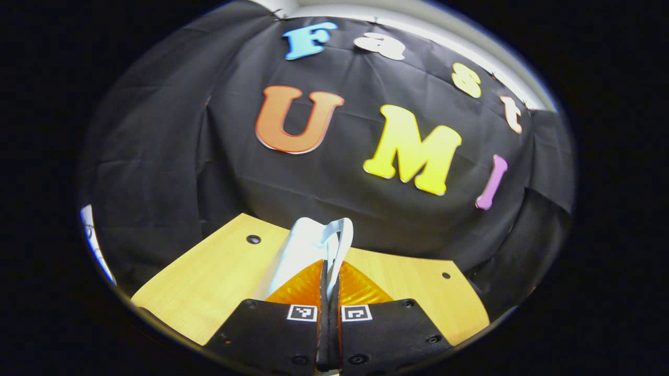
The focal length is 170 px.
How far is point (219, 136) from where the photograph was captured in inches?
21.40

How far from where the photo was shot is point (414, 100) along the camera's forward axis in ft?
1.658

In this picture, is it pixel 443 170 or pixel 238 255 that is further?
pixel 443 170

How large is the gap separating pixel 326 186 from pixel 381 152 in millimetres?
238

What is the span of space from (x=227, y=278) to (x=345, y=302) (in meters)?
0.414

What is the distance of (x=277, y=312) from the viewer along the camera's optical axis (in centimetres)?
5.5

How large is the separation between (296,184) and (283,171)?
0.072 metres

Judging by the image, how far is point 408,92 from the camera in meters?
0.499

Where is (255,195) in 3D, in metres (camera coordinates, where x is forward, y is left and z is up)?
(0.615, 0.311, -0.015)

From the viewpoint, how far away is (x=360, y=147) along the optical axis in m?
0.561

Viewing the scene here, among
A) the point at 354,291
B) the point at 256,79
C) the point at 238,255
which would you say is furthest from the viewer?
the point at 256,79

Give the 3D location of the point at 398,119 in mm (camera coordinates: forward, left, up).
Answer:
(529, -237, 300)

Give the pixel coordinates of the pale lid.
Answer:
(298, 250)

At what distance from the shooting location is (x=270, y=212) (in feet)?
2.088

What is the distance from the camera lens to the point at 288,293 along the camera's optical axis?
8.0 cm

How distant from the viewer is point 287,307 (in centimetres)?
6.0

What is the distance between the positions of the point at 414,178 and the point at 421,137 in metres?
0.183

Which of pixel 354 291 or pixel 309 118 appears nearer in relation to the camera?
pixel 354 291
